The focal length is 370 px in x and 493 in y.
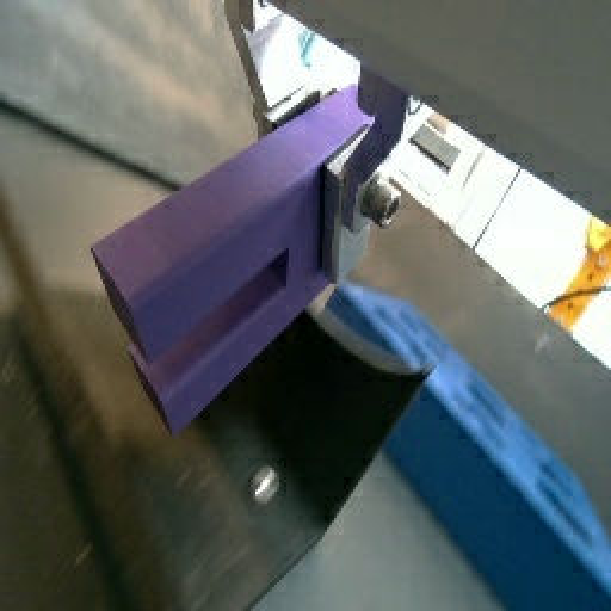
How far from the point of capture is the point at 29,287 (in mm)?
150

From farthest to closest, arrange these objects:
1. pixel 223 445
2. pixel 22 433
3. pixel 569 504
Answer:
pixel 569 504 → pixel 223 445 → pixel 22 433

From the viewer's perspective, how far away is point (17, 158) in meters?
0.21

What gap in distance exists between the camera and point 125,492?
11.2cm

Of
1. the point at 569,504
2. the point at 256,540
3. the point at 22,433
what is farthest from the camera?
the point at 569,504

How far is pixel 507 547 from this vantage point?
222mm

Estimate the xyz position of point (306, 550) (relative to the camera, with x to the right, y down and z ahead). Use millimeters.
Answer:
(3, 72, 145)

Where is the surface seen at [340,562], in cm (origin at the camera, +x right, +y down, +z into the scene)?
(1.8, 8.4, 16.1)

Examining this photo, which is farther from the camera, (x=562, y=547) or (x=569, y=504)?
(x=569, y=504)

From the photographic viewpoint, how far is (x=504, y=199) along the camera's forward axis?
0.59 meters

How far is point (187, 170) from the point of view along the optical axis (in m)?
0.37

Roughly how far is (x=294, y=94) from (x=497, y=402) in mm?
352

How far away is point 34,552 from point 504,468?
0.771ft

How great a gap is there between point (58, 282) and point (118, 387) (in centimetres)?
5.6

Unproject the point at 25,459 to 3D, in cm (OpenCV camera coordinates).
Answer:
(-7.8, 3.3, 10.5)

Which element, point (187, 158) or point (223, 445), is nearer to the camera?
point (223, 445)

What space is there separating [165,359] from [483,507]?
209mm

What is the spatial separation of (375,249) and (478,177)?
0.19 meters

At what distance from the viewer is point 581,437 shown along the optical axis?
0.46 metres

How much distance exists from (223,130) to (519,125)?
398 mm

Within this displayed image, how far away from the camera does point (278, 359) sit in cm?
17.1

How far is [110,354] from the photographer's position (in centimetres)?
14.6

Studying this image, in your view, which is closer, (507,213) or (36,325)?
(36,325)
